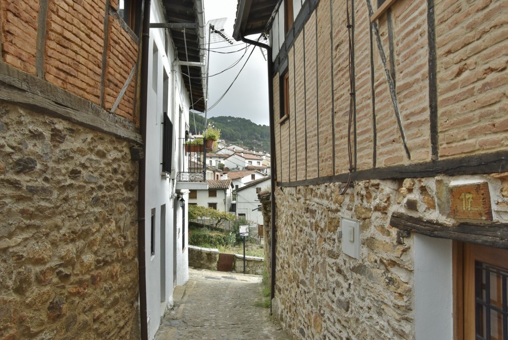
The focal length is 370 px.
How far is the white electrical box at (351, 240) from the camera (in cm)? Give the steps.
Endpoints: (350, 219), (350, 256)
Physical size ≈ 35.5 cm
Apparent size = 256 - 219 = 37 px
Distance from the camera = focal length · physical size / apparent size = 370 · 35.5 / 37 = 355.0 cm
